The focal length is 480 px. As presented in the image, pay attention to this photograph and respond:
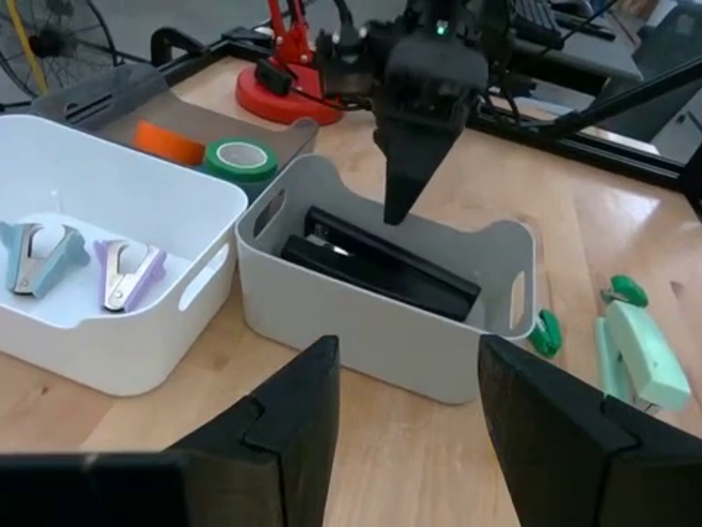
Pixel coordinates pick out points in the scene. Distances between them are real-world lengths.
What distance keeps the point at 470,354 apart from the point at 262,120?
0.429 meters

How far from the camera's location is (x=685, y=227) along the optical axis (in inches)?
23.73

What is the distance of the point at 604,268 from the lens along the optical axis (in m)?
0.492

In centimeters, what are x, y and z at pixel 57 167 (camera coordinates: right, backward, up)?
(-22.3, -36.4, 7.3)

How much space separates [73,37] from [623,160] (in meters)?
2.042

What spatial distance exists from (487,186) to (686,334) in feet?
0.861

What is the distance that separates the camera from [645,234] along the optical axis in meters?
0.566

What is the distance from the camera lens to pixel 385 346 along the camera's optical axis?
0.987 ft

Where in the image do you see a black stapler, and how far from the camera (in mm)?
(382, 270), 369 mm

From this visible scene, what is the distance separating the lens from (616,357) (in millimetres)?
369

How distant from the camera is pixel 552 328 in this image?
0.382 meters

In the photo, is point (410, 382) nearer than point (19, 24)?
Yes

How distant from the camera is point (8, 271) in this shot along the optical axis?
0.320m

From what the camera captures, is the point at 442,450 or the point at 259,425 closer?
the point at 259,425

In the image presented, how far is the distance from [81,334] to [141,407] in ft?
0.206

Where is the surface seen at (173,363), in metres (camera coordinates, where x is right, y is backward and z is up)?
(-0.111, -0.297, -0.063)

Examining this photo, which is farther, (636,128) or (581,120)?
(636,128)

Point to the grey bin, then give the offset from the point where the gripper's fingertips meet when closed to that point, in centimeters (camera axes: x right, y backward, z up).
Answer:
(389, 316), offset (1.0, -17.3, -1.2)

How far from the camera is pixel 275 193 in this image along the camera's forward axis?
13.81 inches
